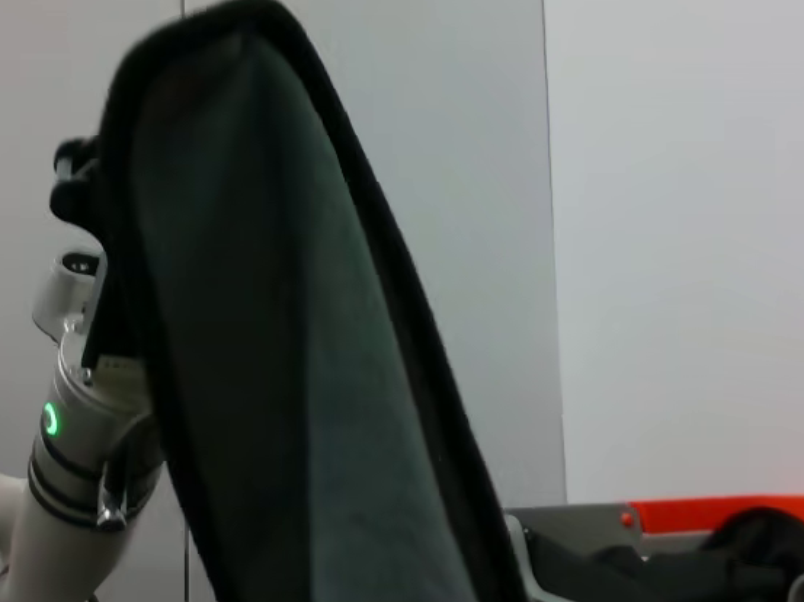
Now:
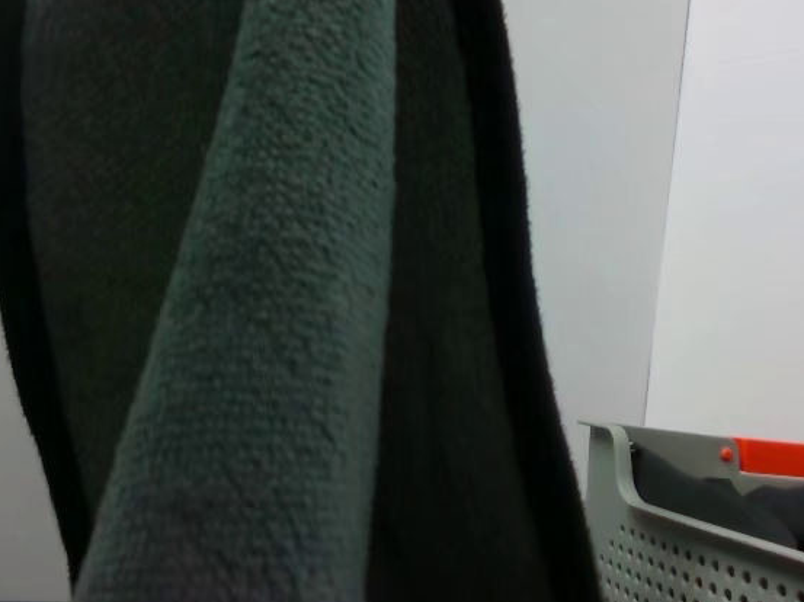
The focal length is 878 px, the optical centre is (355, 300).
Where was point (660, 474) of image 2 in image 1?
[555, 558]
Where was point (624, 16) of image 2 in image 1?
[492, 102]
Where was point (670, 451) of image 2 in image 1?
[569, 528]
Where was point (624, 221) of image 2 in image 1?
[519, 292]
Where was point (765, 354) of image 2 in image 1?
[660, 408]
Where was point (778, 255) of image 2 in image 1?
[658, 313]
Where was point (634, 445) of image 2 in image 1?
[529, 532]
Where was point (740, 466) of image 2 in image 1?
[642, 528]
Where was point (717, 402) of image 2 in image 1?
[626, 457]
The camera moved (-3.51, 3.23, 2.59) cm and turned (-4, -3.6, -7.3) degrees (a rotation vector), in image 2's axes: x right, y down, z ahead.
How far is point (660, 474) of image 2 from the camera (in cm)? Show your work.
Match in image 1: (555, 558)
Lens distortion: small
Corrected for the turn = (555, 558) rotated by (4, 3.6, 7.3) degrees = (579, 523)
Shift in x = 579 - 660 = -81 px
Pixels from centre = 579 - 355 = 224 px
Depth = (focal length * move right - pixels from centre * move ahead) / shift = (878 * (-3.51) - 224 * 2.59) / (-81) = (-3081.78 - 580.16) / (-81) = -3661.94 / (-81) = 45.2 cm
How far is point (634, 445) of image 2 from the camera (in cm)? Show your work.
Match in image 1: (529, 532)
Lens distortion: small
Corrected for the turn = (529, 532) rotated by (4, 3.6, 7.3) degrees = (556, 494)
Shift in x = 556 - 634 = -78 px
Pixels from centre = 556 - 355 = 201 px
Depth = (focal length * move right - pixels from centre * move ahead) / shift = (878 * (-3.51) - 201 * 2.59) / (-78) = (-3081.78 - 520.59) / (-78) = -3602.37 / (-78) = 46.2 cm
